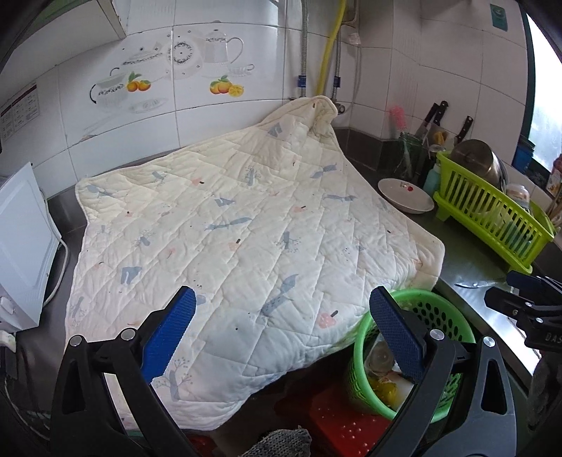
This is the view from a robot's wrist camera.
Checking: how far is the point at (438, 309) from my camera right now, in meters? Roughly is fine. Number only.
0.34

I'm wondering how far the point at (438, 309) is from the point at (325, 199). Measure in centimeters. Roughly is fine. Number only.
37

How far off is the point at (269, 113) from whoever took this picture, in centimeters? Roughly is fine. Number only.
60

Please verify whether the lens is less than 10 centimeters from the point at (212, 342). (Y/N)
N

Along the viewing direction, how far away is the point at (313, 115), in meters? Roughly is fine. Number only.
0.52

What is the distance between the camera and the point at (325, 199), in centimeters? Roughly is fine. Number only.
53

